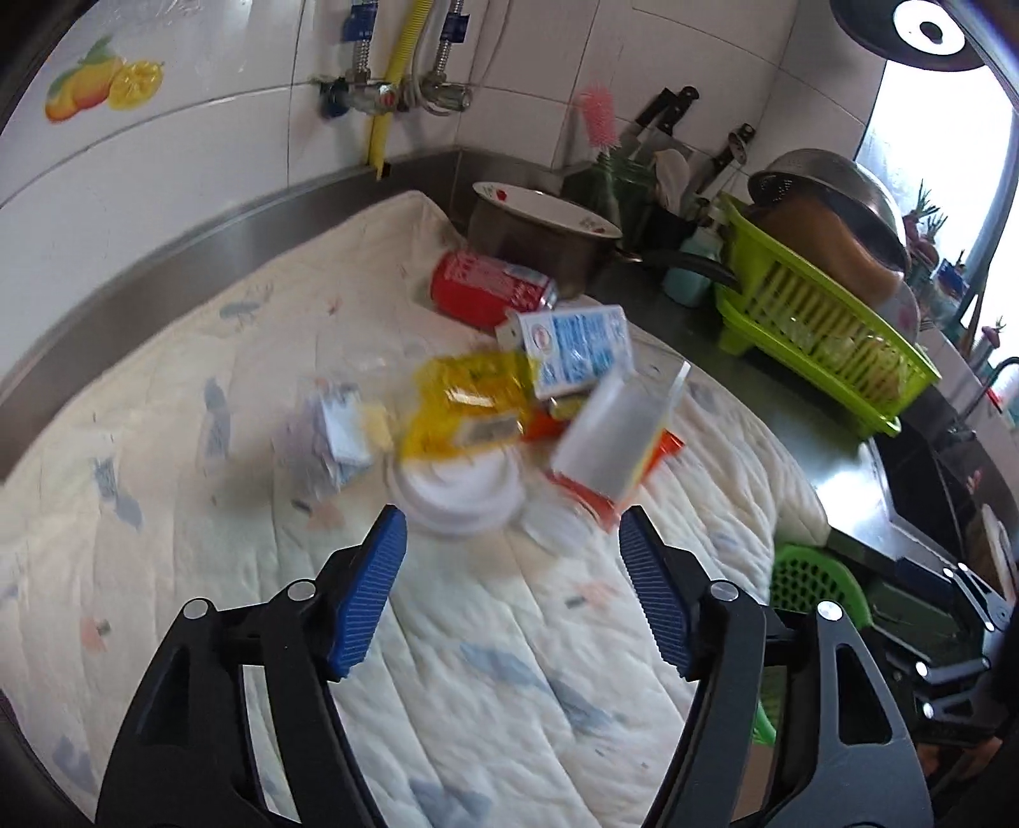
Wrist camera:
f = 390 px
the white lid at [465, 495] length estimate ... 84 mm
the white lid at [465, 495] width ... 48 mm
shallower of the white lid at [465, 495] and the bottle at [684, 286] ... the white lid
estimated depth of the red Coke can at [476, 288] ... 329 mm
